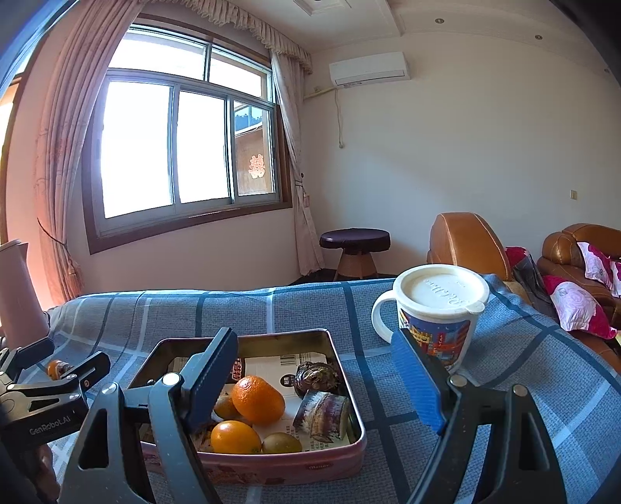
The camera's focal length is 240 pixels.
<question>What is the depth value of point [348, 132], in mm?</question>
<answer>2148 mm</answer>
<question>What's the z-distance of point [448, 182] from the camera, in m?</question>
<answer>1.874 m</answer>
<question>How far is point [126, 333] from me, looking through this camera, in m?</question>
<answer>0.285 m</answer>
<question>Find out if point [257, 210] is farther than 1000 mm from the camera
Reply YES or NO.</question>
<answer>YES</answer>
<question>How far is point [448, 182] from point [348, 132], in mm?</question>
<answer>1112 mm</answer>
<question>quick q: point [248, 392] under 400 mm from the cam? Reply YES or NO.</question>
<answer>YES</answer>
